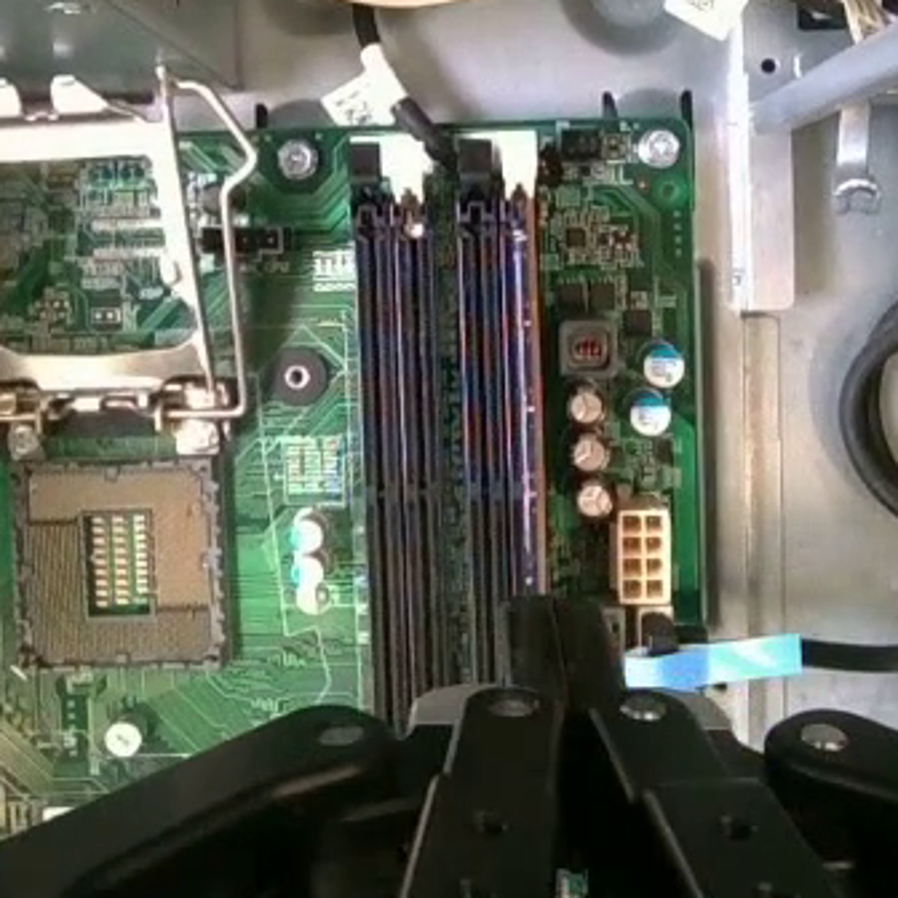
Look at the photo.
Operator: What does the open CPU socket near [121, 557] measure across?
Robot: 40 millimeters
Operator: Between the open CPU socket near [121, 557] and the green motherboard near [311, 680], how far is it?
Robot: 46 millimeters
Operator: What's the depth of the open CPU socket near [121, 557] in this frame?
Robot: 214 millimeters
